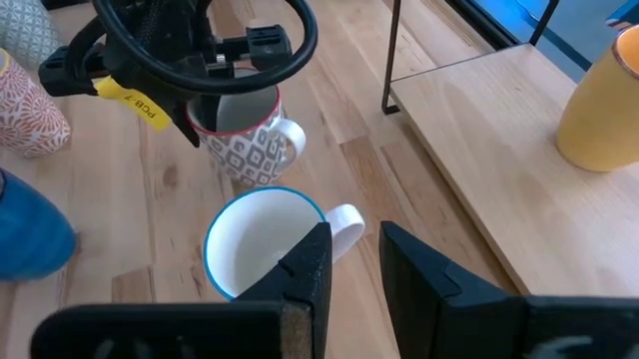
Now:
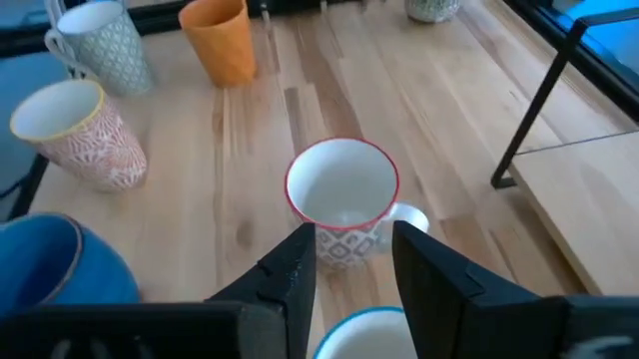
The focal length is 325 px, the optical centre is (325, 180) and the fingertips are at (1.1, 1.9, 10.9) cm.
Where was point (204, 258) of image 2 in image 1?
[135, 201]
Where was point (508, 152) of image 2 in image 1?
[386, 79]
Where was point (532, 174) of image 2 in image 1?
[406, 94]
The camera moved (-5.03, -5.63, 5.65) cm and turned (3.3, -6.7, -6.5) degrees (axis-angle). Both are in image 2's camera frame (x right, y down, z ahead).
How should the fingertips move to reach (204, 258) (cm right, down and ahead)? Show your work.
Same point in image 1: (135, 201)
Lens distortion: small
With the camera's turn undone = (135, 201) rotated by (-3.3, 6.7, 6.5) degrees = (180, 200)
Parallax in y = 200 - 258 = -58 px
Pixels from centre = 200 - 180 = 20 px
Depth = (focal length × move down - pixels from centre × move ahead) / parallax = (325 × (-5.63) - 20 × 5.65) / (-58) = (-1829.75 - 113) / (-58) = -1942.75 / (-58) = 33.5 cm
Right of the camera ≈ -12.6 cm
Down from the camera ≈ 8.2 cm
From the fingertips = (right, down, depth) - fingertips = (-12.6, 8.2, 33.5) - (1.1, 1.9, 10.9) = (-13.7, 6.3, 22.6) cm
Between the fingers? no
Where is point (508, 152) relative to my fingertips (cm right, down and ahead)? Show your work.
Same point in image 1: (386, 79)
Lens distortion: small
With the camera's turn undone = (386, 79) rotated by (-3.3, 6.7, 6.5) degrees = (435, 106)
Parallax in x = 435 - 508 = -73 px
Pixels from centre = 435 - 325 = 110 px
Depth = (focal length × move right - pixels from centre × move ahead) / parallax = (325 × (-5.03) - 110 × 5.65) / (-73) = (-1634.75 - 621.5) / (-73) = -2256.25 / (-73) = 30.9 cm
Right of the camera ≈ 17.6 cm
Down from the camera ≈ -2.7 cm
From the fingertips = (right, down, depth) - fingertips = (17.6, -2.7, 30.9) - (1.1, 1.9, 10.9) = (16.5, -4.6, 20.0) cm
Between the fingers? no
